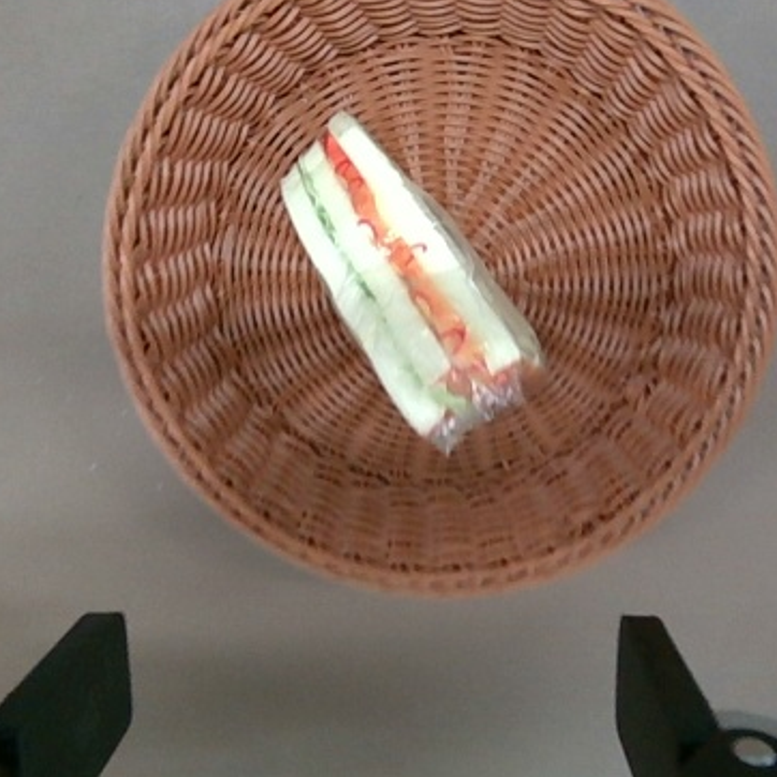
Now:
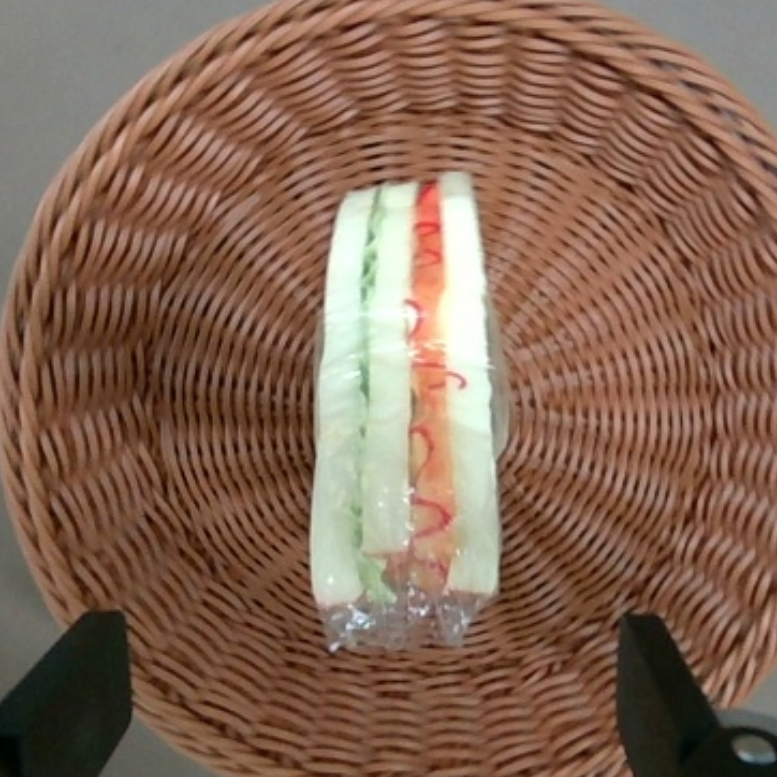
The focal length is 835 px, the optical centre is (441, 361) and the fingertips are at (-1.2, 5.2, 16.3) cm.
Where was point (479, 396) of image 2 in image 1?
[439, 249]
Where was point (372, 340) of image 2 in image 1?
[354, 261]
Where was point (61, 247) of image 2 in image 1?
[130, 293]
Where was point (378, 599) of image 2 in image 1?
[456, 407]
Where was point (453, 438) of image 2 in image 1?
[437, 283]
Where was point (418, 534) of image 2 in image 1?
[452, 354]
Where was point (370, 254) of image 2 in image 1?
[319, 209]
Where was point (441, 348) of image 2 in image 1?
[396, 236]
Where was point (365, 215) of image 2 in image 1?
[300, 186]
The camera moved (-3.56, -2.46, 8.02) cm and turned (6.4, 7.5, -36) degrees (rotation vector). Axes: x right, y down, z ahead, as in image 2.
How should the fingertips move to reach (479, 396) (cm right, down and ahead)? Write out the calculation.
Same point in image 1: (439, 249)
Lens distortion: small
Without the rotation = (439, 249) rotated by (-6.4, -7.5, 36) degrees = (374, 324)
Disparity in x = 374 - 479 = -105 px
Pixels from centre = 374 - 441 = -67 px
Depth = (focal length * move right - pixels from centre * move ahead) / disparity = (835 * (-3.56) - (-67) * 8.02) / (-105) = (-2972.6 - (-537.34)) / (-105) = -2435.26 / (-105) = 23.2 cm
Right of the camera = (x - centre x) * depth / focal length = (479 - 441) * 23.2 / 835 = 1.1 cm
Down from the camera = (y - centre y) * depth / focal length = (396 - 361) * 23.2 / 835 = 1.0 cm
From the fingertips = (right, down, depth) - fingertips = (1.1, 1.0, 23.2) - (-1.2, 5.2, 16.3) = (2.3, -4.2, 6.9) cm
Would the fingertips close on that exact spot? no
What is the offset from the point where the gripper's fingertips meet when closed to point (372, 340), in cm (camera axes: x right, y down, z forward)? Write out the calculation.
Same point in image 1: (354, 261)
Lens distortion: small
Without the rotation = (354, 261) rotated by (-6.4, -7.5, 36) degrees = (298, 282)
Disparity in x = 298 - 372 = -74 px
Pixels from centre = 298 - 441 = -143 px
Depth = (focal length * move right - pixels from centre * move ahead) / disparity = (835 * (-3.56) - (-143) * 8.02) / (-74) = (-2972.6 - (-1146.86)) / (-74) = -1825.74 / (-74) = 24.7 cm
Right of the camera = (x - centre x) * depth / focal length = (372 - 441) * 24.7 / 835 = -2.0 cm
Down from the camera = (y - centre y) * depth / focal length = (340 - 361) * 24.7 / 835 = -0.6 cm
From the fingertips = (right, down, depth) - fingertips = (-2.0, -0.6, 24.7) - (-1.2, 5.2, 16.3) = (-0.8, -5.8, 8.4) cm
Would the fingertips close on that exact spot? no
